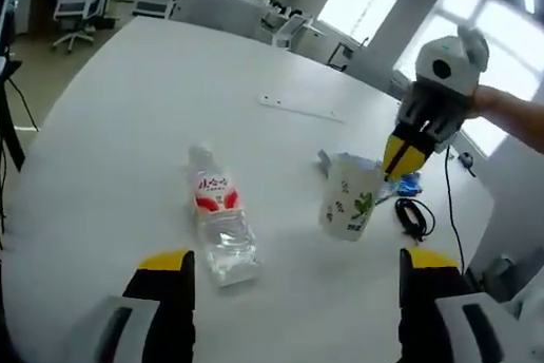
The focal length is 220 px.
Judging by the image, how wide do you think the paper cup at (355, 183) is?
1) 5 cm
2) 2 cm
1

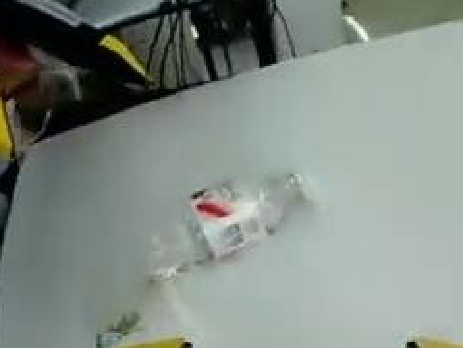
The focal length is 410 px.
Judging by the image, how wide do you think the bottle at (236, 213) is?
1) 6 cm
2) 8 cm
1

